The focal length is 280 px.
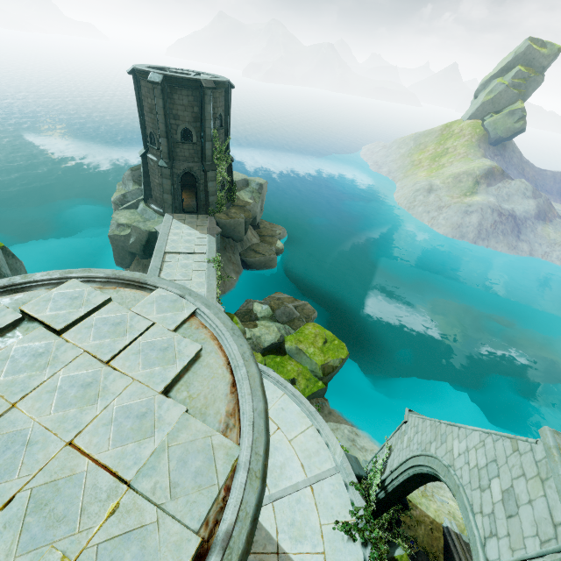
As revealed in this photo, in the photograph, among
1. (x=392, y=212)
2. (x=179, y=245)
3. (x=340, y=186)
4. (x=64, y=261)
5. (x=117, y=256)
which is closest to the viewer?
(x=179, y=245)

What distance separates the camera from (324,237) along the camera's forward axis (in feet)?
156

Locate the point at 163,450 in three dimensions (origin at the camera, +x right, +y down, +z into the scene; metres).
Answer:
(-1.32, 1.92, 3.17)

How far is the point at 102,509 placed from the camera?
8.85 feet

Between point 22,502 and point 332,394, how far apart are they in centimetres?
1861

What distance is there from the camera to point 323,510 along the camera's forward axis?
9.45 meters

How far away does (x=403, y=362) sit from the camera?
88.4 feet

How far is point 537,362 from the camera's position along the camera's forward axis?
97.3ft

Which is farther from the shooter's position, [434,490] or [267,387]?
[434,490]

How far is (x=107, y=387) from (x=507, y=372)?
36256mm

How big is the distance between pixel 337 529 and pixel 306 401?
4.32 m

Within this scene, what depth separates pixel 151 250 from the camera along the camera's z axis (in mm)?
23781

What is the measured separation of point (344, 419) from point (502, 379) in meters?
18.8

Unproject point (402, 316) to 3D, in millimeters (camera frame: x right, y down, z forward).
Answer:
(15871, 4608, 36406)

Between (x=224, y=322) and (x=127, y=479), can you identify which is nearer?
(x=127, y=479)

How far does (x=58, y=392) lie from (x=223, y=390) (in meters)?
2.04

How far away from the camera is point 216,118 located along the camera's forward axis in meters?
21.7

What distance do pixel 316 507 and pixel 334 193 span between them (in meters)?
60.1

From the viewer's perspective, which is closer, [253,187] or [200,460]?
[200,460]

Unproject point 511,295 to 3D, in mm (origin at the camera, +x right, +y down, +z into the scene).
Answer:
(28795, 1912, 34969)

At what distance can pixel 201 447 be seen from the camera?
10.7ft

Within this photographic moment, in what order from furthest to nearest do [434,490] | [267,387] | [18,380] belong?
[434,490] > [267,387] > [18,380]

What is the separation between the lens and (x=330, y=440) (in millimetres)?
11125
